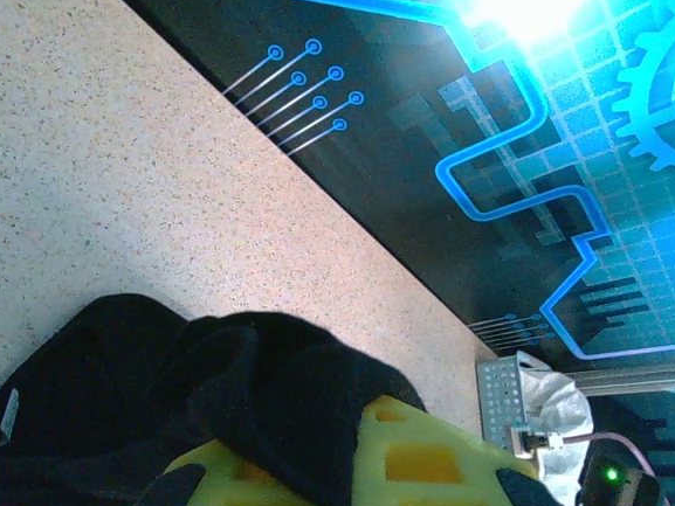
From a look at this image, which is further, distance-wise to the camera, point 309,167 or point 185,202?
point 309,167

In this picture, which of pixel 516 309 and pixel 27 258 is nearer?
pixel 27 258

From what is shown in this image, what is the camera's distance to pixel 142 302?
1.198ft

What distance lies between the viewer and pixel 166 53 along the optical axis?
474mm

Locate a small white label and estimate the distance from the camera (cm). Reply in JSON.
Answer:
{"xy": [8, 415], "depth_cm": 28.8}

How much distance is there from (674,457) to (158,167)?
0.961 meters

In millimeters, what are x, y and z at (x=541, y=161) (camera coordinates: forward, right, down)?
(539, 244, -109)

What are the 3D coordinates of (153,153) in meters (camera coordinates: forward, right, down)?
(0.431, -0.174, -0.094)

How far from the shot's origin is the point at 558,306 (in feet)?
2.537

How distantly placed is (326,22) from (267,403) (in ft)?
1.465

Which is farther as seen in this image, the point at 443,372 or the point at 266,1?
the point at 443,372

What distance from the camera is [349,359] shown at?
8.6 centimetres

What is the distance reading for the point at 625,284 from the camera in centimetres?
69.8

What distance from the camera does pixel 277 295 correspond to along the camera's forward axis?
508mm

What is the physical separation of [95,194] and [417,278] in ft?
1.706

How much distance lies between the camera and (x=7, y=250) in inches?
12.49

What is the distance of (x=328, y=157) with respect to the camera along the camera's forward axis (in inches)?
23.01

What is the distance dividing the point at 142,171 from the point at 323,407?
395 millimetres
